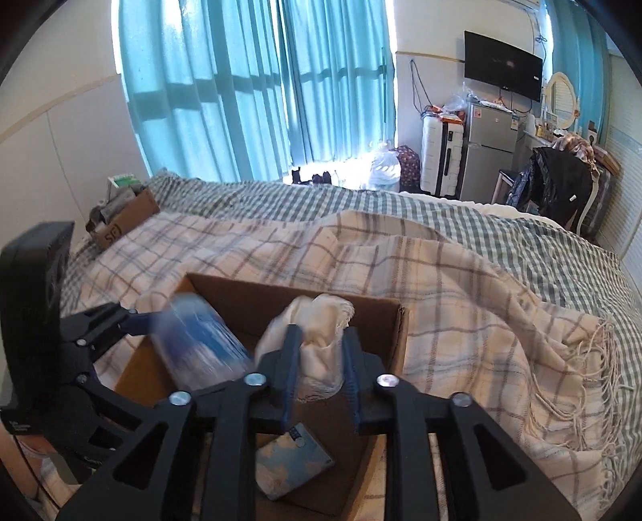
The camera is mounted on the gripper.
how far between the surface at (x=232, y=127) and the surface at (x=386, y=268) Answer: 4.8 ft
Compute the norm of the vector from the surface at (x=454, y=194) to the surface at (x=525, y=256). Answer: 5.3 ft
How far off is the surface at (x=232, y=127) from whoever took this picture? Answer: 4.2 ft
closer one? the surface at (x=348, y=276) / the surface at (x=318, y=135) Answer: the surface at (x=348, y=276)
Depth reading at the surface at (x=454, y=194)? Answer: 5.4 ft
how far away is the surface at (x=416, y=80) from the camera in this shot Answer: 4.7 ft
What's the depth to the surface at (x=525, y=256)? Answer: 1.0 ft
